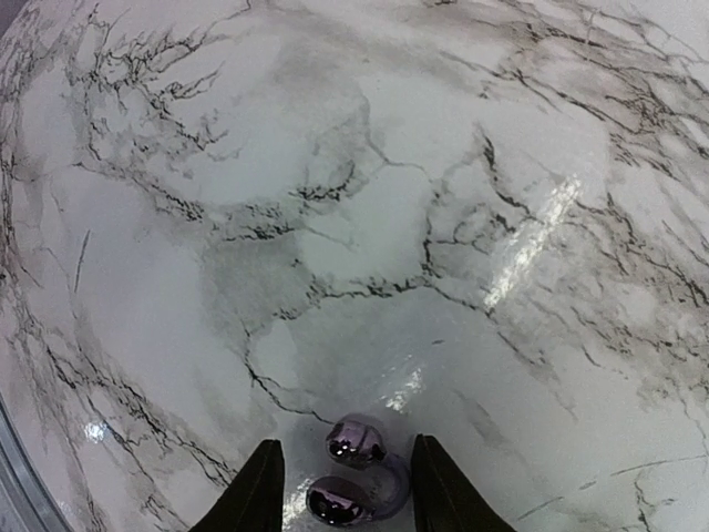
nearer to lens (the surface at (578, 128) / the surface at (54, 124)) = surface at (578, 128)
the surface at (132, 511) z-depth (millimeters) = 119
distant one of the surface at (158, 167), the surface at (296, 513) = surface at (158, 167)
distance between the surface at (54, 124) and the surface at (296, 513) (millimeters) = 235
